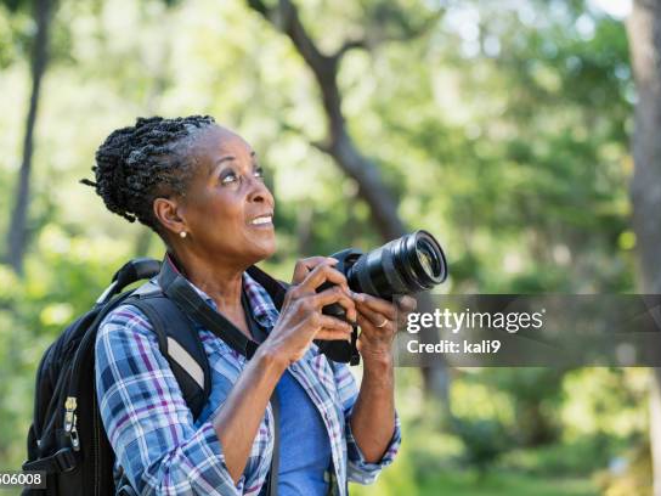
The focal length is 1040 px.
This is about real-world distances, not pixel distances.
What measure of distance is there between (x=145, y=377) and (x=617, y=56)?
1326 cm

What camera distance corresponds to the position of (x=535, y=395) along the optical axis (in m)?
15.1

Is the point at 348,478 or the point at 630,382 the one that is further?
the point at 630,382

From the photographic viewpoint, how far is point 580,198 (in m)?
14.7

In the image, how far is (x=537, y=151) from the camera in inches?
607

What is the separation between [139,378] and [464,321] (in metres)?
1.35

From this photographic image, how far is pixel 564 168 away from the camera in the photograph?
15000 millimetres

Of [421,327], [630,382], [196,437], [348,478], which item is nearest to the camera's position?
[196,437]

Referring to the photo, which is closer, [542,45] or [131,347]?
[131,347]

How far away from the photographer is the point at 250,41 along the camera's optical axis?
16.7 m

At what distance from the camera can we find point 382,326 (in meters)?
2.06

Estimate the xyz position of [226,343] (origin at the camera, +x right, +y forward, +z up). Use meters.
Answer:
(-0.19, 1.92, -0.18)

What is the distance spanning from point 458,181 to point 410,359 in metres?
13.4

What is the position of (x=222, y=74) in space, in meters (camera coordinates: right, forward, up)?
(-1.74, 16.93, 2.81)

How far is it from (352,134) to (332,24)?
1.92 meters

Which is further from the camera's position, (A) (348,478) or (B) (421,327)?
(B) (421,327)

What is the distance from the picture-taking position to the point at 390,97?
1738cm

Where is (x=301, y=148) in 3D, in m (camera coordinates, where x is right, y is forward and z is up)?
(-0.44, 16.15, 1.53)

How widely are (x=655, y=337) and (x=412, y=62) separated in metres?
14.8

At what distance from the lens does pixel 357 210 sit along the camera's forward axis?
18.3 m

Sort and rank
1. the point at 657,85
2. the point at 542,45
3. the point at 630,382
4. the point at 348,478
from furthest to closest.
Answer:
the point at 542,45, the point at 630,382, the point at 657,85, the point at 348,478

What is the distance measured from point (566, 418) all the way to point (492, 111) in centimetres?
580

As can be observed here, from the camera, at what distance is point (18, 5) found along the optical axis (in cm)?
1347
